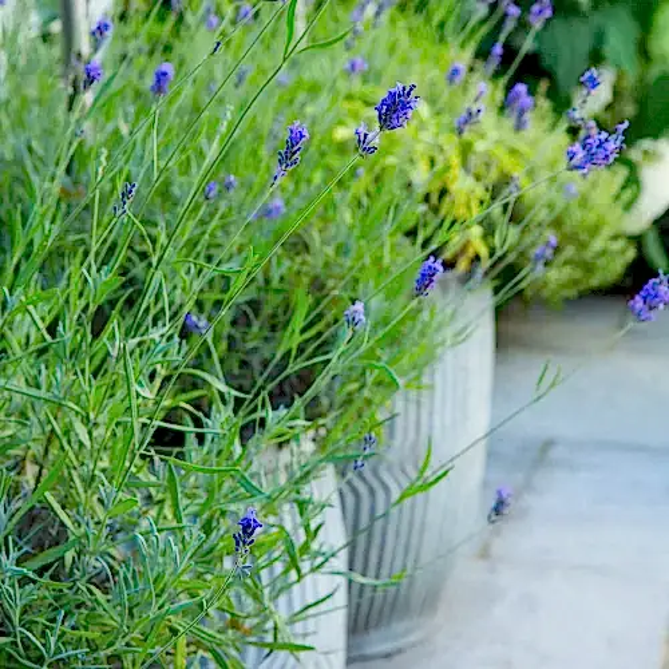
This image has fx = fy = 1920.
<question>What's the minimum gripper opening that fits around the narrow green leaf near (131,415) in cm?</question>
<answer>0.4 cm</answer>
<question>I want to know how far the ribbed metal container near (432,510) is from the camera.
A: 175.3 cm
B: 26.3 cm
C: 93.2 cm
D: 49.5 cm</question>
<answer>A</answer>
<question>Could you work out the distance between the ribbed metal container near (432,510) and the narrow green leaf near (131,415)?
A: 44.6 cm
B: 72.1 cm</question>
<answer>B</answer>
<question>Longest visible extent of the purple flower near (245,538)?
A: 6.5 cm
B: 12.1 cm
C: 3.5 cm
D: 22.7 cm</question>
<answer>C</answer>
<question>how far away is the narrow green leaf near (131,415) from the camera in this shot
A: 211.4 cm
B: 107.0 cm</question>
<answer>B</answer>
